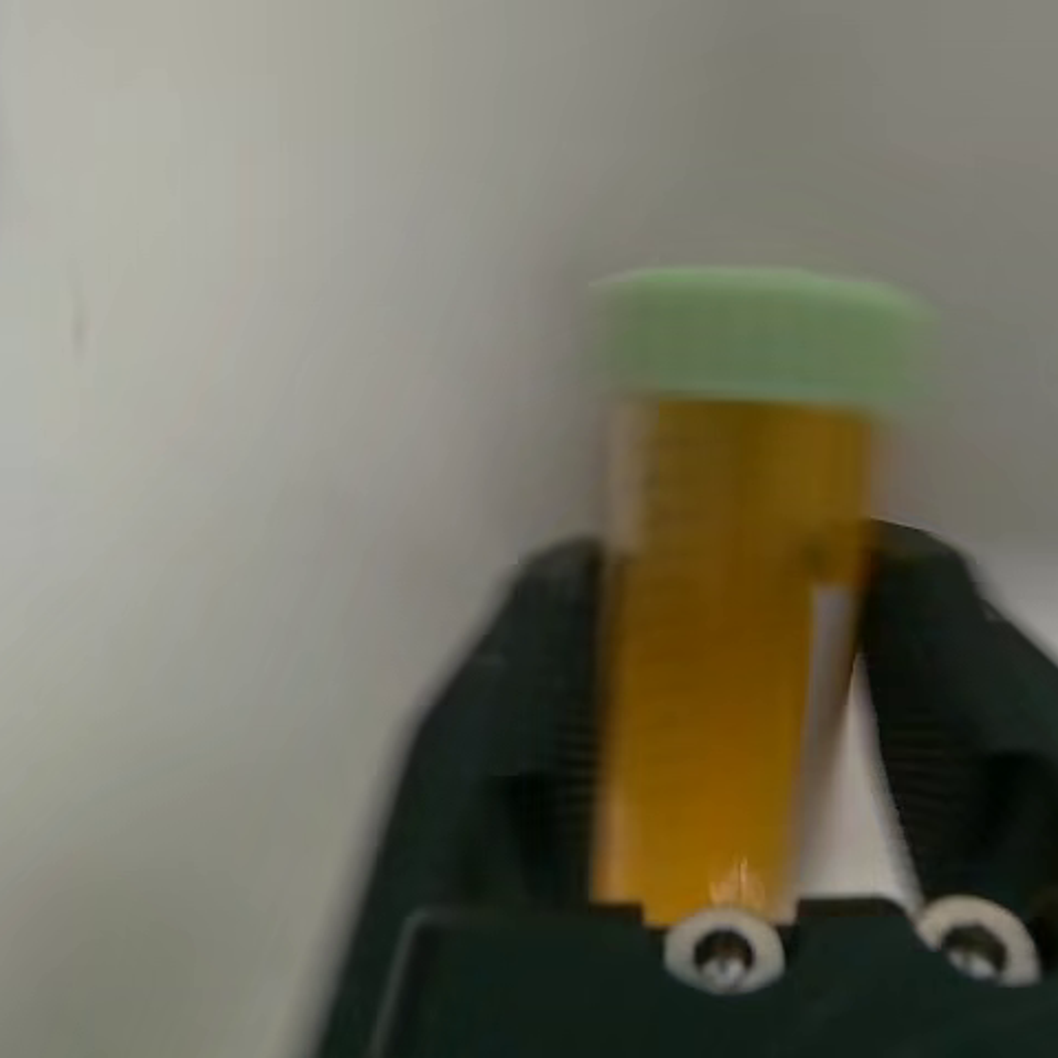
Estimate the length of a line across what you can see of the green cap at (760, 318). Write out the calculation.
Actual span ≈ 1.2 cm
Edge pixels: (754, 400), (764, 270)
Span in the image = √((764 - 754)² + (400 - 270)²) = 130 px
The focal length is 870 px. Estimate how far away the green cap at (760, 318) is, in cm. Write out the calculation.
Depth = focal length × actual span / span in the image = 870 × 1.2 / 130 = 8.0 cm
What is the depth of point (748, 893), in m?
0.094
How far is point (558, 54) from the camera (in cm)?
9.7
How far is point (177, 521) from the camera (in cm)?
11.5
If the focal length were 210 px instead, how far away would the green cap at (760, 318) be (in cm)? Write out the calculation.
Depth = focal length × actual span / span in the image = 210 × 1.2 / 130 = 1.9 cm
